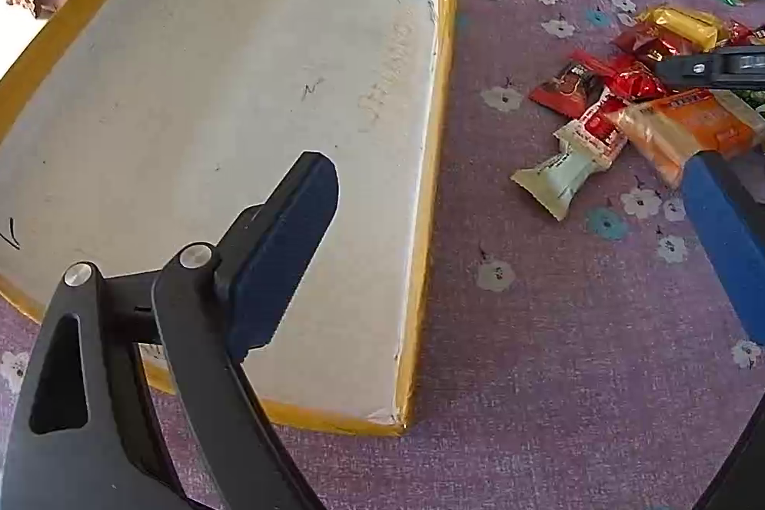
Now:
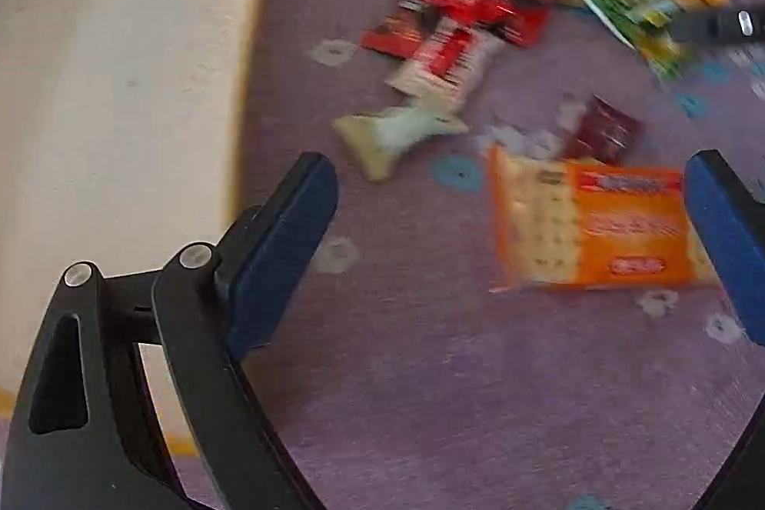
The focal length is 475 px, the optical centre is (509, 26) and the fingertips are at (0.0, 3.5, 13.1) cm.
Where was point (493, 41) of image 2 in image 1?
[637, 111]
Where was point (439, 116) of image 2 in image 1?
[593, 171]
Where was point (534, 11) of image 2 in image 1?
[676, 91]
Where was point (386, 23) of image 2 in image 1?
[552, 82]
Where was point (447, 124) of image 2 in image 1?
[598, 179]
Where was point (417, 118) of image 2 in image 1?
[576, 170]
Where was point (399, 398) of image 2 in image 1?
[531, 404]
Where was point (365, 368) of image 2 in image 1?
[508, 375]
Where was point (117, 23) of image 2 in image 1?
[288, 28]
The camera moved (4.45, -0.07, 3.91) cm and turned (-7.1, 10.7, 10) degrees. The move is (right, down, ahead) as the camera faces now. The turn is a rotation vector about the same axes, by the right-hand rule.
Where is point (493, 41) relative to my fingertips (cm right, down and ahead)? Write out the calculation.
Same point in image 1: (637, 111)
Lens distortion: too large to triangulate
Estimated depth ≈ 28.7 cm
Right of the camera = (x - centre x) × depth / focal length = (493 - 509) × 28.7 / 475 = -1.0 cm
Down from the camera = (y - centre y) × depth / focal length = (41 - 26) × 28.7 / 475 = 0.9 cm
Offset = (right, down, depth) - fingertips = (-1.0, 0.9, 28.7) - (0.0, 3.5, 13.1) = (-1.0, -2.6, 15.6) cm
Between the fingers? no
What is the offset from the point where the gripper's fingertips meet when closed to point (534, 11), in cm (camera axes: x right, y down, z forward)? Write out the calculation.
Same point in image 1: (676, 91)
Lens distortion: too large to triangulate
Estimated depth ≈ 31.1 cm
Right of the camera = (x - centre x) × depth / focal length = (534 - 509) × 31.1 / 475 = 1.6 cm
Down from the camera = (y - centre y) × depth / focal length = (11 - 26) × 31.1 / 475 = -1.0 cm
Offset = (right, down, depth) - fingertips = (1.6, -1.0, 31.1) - (0.0, 3.5, 13.1) = (1.6, -4.5, 18.0) cm
Between the fingers? no
